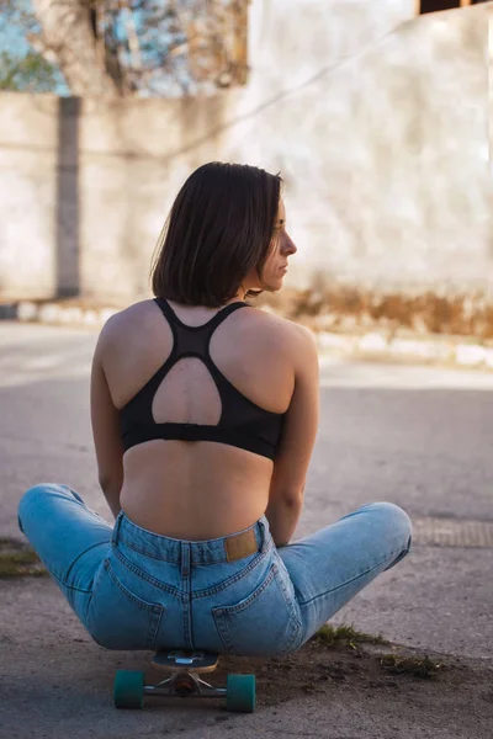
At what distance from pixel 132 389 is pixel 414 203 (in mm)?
7979

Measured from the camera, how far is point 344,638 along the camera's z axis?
307 cm

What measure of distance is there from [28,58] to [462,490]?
15145 mm

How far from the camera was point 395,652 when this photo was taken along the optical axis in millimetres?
3008

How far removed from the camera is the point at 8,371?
815 cm

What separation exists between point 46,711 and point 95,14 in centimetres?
1249

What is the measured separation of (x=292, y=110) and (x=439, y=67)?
1.56 m

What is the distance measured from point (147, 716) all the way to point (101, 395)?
0.72m

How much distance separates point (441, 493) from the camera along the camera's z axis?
16.2 ft

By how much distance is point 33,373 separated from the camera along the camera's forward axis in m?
8.10

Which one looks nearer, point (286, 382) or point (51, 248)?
point (286, 382)

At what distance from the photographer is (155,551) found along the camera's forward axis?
2451 millimetres

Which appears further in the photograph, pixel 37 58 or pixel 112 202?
pixel 37 58

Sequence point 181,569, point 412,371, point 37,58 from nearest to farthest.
point 181,569 < point 412,371 < point 37,58

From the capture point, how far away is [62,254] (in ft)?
41.5

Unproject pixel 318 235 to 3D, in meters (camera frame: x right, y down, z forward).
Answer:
(0.66, -1.22, 10.77)

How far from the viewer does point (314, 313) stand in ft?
35.1

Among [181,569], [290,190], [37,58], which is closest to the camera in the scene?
[181,569]

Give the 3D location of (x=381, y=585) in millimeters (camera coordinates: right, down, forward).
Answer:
(415, 665, 3637)

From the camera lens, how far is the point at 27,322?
1169 centimetres

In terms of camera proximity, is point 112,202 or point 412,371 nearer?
point 412,371

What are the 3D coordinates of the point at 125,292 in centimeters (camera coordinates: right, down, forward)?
(-128, -81, 1250)

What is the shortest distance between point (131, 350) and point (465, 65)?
25.6 feet
